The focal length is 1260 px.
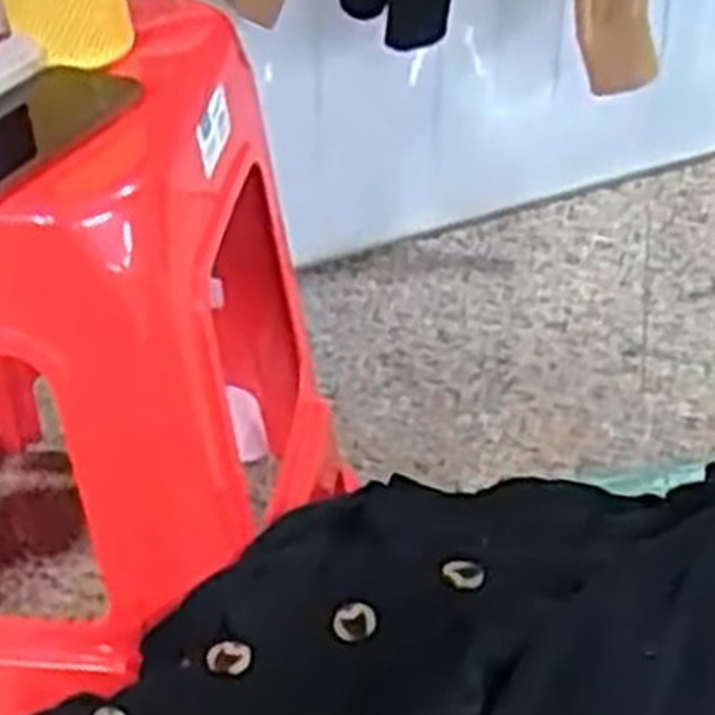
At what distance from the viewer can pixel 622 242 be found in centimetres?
147.2

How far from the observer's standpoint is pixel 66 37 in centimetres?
78.4

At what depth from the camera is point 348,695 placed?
745 mm

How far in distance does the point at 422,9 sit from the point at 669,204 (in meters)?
0.500

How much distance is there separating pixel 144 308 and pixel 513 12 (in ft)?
2.328

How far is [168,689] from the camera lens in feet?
2.514

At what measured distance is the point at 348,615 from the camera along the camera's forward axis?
0.794 meters

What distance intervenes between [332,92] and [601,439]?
1.388ft

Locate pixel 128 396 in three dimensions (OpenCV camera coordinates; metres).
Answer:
(-0.136, 0.024, 0.748)

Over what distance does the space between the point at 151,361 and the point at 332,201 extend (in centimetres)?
62.4

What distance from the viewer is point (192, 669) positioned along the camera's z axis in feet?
2.529

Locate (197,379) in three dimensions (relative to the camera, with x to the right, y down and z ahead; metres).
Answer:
(-0.100, 0.014, 0.786)

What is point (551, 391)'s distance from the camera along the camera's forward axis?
1.271 meters

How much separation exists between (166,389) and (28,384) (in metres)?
0.462

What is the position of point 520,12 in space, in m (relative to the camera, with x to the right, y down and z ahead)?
(0.161, -0.338, 1.296)

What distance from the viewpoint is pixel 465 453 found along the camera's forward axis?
1.220m

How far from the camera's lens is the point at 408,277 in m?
1.428

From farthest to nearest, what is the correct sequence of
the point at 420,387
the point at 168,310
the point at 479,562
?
the point at 420,387
the point at 479,562
the point at 168,310

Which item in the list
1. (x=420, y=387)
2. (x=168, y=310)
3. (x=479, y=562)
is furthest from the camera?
(x=420, y=387)

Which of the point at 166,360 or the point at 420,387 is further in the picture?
the point at 420,387

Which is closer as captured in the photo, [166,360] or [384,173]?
[166,360]

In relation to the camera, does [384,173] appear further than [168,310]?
Yes

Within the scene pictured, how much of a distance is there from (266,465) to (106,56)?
506 millimetres
